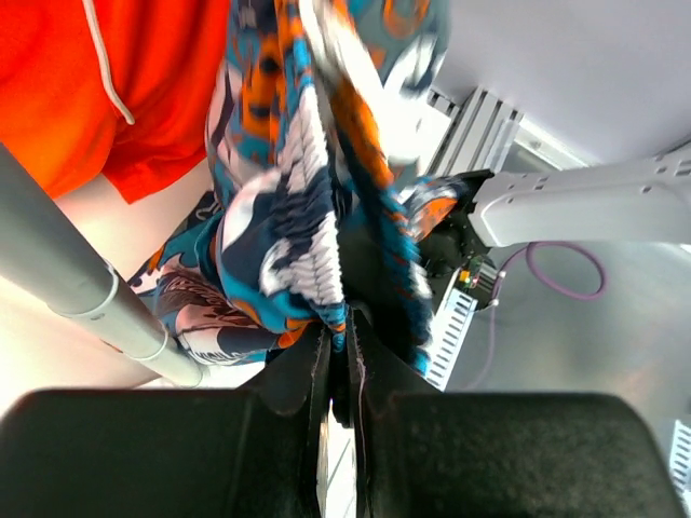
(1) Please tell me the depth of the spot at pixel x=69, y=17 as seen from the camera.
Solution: 10.9 inches.
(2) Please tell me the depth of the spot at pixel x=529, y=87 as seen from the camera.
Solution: 25.5 inches.
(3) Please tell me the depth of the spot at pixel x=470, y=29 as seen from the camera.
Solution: 24.0 inches.
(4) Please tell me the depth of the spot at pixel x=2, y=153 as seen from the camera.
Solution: 3.3 inches.
